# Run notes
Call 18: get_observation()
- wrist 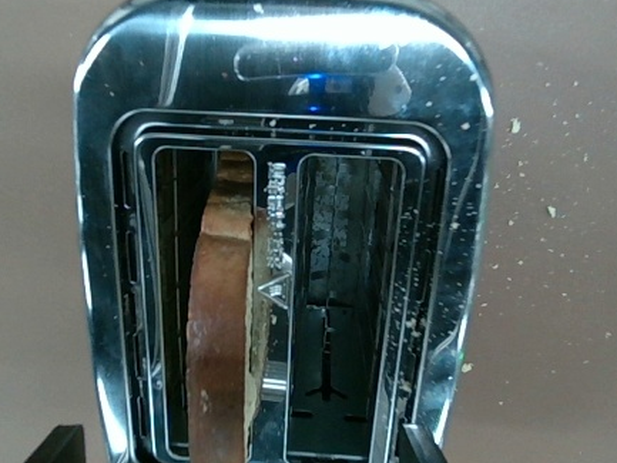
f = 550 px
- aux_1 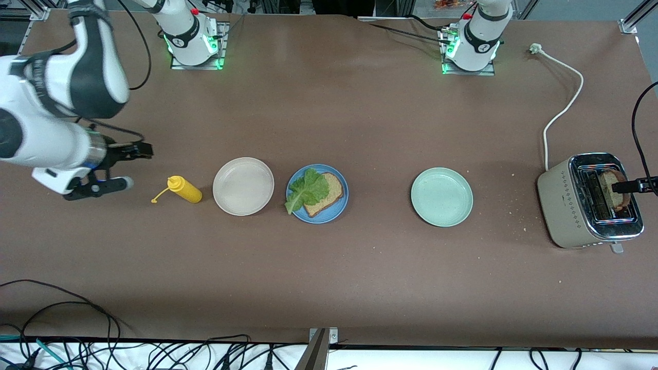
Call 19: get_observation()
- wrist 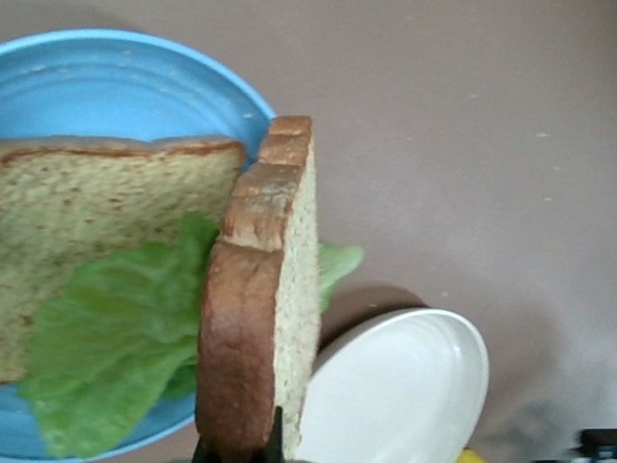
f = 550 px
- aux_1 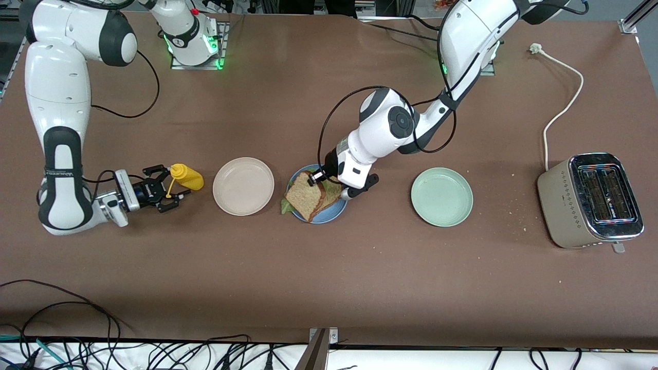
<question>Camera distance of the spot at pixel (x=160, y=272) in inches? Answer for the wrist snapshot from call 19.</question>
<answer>7.9 inches</answer>
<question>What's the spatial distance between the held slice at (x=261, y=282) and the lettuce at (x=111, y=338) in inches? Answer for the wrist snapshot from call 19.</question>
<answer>3.7 inches</answer>
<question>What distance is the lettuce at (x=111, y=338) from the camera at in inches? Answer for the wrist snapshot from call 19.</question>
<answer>7.9 inches</answer>
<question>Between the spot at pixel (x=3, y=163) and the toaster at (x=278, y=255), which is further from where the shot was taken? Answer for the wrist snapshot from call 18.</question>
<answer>the spot at pixel (x=3, y=163)</answer>
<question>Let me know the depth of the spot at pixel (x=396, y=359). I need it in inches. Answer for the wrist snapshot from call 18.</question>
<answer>8.7 inches</answer>
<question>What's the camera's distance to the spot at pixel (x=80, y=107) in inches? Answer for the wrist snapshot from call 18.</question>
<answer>7.3 inches</answer>
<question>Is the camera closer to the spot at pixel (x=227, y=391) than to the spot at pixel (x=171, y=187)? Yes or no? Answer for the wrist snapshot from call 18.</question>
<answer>yes</answer>
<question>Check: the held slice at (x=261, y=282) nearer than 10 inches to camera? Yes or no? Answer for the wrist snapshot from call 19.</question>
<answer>yes</answer>
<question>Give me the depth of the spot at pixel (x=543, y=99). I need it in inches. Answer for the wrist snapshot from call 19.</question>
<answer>15.6 inches</answer>
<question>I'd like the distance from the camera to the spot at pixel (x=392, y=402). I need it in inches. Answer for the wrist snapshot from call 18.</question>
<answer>8.9 inches</answer>
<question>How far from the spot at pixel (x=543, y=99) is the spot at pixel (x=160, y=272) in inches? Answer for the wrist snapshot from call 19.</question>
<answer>12.3 inches</answer>
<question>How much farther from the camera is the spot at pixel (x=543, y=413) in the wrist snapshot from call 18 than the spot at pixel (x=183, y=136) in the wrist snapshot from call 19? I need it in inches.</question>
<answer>7.8 inches</answer>
